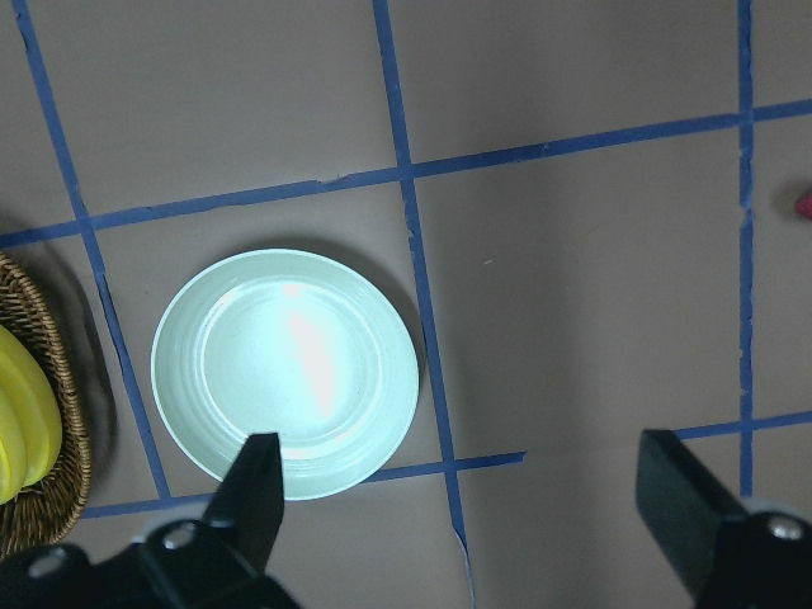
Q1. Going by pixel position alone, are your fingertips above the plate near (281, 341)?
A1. no

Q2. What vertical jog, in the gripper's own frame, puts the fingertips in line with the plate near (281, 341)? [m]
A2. down by 0.051

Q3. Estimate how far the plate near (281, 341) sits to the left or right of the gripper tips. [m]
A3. left by 0.120

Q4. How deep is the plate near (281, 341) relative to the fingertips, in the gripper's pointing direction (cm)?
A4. 28.4

